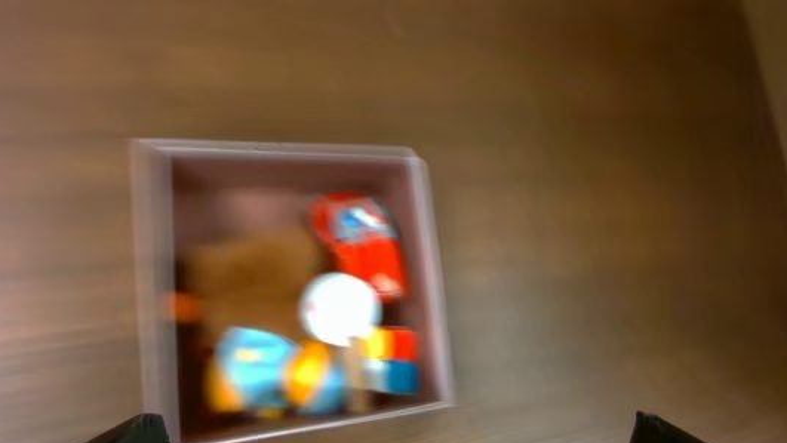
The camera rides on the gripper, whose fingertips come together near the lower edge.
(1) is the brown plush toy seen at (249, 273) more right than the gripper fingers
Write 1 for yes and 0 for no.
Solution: 0
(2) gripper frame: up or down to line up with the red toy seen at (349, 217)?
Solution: down
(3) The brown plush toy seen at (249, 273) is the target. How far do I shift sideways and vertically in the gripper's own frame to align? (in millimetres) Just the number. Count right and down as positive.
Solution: -115, 93
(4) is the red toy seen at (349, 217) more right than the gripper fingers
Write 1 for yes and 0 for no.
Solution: 0
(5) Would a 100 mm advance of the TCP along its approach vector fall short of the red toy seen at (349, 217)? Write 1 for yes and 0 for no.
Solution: 1
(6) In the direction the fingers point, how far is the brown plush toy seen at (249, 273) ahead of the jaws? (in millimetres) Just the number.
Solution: 255
